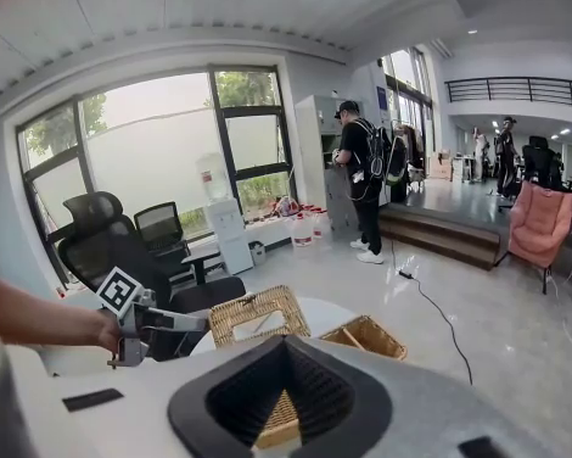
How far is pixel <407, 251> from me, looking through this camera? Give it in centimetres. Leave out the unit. 191.1
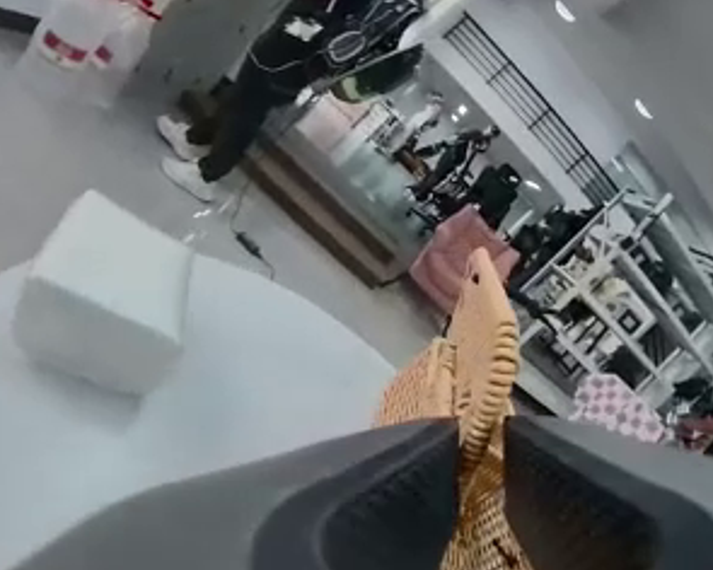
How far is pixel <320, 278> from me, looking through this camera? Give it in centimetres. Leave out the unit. 209.4
